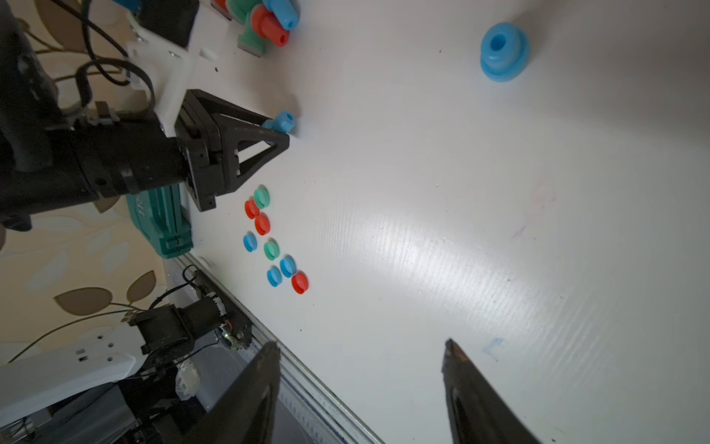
### Judged from the camera's view, is the sentence 'the red cap at (267, 28) is not on the gripper's right' false or true?
True

### In the camera image, does the blue cap at (289, 270) fail to be on the gripper's left?
No

